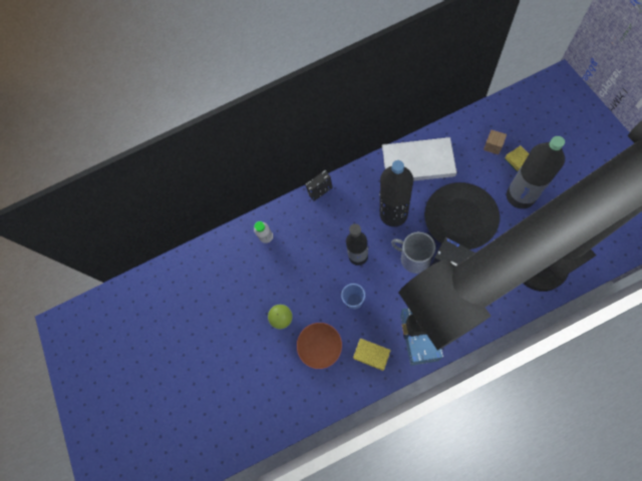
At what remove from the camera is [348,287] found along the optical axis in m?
1.315

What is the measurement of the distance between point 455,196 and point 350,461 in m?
1.084

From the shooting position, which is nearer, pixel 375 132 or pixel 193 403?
pixel 193 403

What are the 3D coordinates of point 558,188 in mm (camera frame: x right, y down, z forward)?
(720, -157, 1417)

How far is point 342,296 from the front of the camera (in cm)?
129.9

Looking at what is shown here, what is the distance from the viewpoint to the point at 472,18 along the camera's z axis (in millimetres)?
1638

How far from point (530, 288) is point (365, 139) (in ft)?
3.271

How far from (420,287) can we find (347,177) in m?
0.798

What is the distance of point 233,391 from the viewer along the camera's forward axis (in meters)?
1.325

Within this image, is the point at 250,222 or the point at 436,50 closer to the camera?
the point at 250,222

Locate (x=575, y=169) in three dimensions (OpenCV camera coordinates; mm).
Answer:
(780, -217, 1431)

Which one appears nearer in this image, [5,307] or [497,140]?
[497,140]

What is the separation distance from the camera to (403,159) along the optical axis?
148.1 centimetres

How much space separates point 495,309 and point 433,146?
536mm

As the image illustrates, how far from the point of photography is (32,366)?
80.98 inches

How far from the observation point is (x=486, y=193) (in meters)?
1.415

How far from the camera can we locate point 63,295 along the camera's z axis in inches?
84.84

